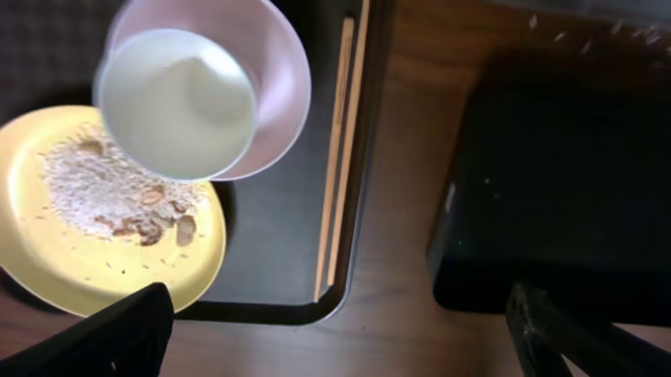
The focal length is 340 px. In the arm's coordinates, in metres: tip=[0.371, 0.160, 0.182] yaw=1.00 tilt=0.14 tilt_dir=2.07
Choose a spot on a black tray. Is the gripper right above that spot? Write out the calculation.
Black tray: at (52, 30)
Going straight down, the gripper lands at: (318, 160)
Gap right in the image ≈ -0.181 m
Gap up in the image ≈ 0.094 m
Image right, in the arm's axes = (cos(yaw), sin(yaw)) = (cos(1.00), sin(1.00)) = (0.540, 0.841)
Image up, in the arm's axes = (-sin(yaw), cos(yaw)) = (-0.841, 0.540)
Move = gap right × image right + gap up × image up = -0.181 × (0.540, 0.841) + 0.094 × (-0.841, 0.540) = (-0.177, -0.101) m
New position = tip + move = (0.371, 0.160) + (-0.177, -0.101) = (0.194, 0.059) m
Length of the move = √((-0.177)² + (-0.101)²) = 0.204 m
Lined up (within 0.02 m)? 0.204 ≥ 0.02, so no
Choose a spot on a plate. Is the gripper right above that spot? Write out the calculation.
Plate: at (80, 270)
Going straight down, the gripper lands at: (318, 160)
Gap right in the image ≈ -0.209 m
Gap up in the image ≈ -0.096 m
Image right, in the arm's axes = (cos(yaw), sin(yaw)) = (cos(1.00), sin(1.00)) = (0.540, 0.841)
Image up, in the arm's axes = (-sin(yaw), cos(yaw)) = (-0.841, 0.540)
Move = gap right × image right + gap up × image up = -0.209 × (0.540, 0.841) + (-0.096) × (-0.841, 0.540) = (-0.032, -0.228) m
New position = tip + move = (0.371, 0.160) + (-0.032, -0.228) = (0.339, -0.068) m
Length of the move = √((-0.032)² + (-0.228)²) = 0.230 m
Lined up (within 0.02 m)? 0.230 ≥ 0.02, so no
